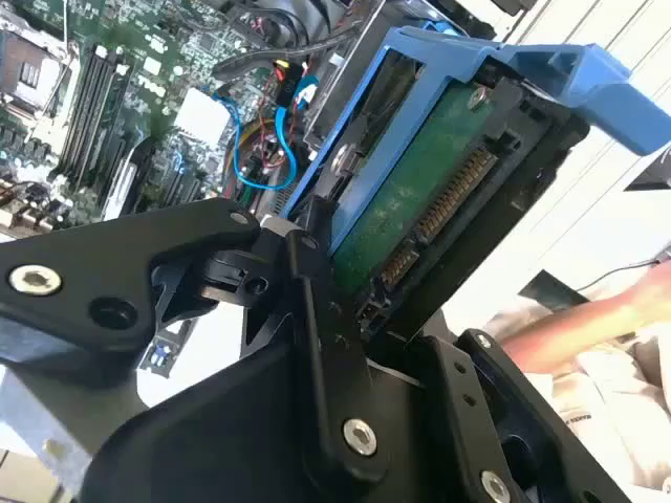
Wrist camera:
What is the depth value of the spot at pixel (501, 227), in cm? Approximately 9.7 centimeters.
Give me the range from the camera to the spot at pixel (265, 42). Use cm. Approximately 38.0 centimeters.
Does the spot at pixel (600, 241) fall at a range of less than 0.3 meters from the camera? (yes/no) No.
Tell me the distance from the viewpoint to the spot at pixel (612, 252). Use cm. Approximately 63.3 centimeters.
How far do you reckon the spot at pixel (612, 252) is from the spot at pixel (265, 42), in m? Approximately 0.587 meters.
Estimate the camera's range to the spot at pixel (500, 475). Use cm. Approximately 7.5 centimeters.
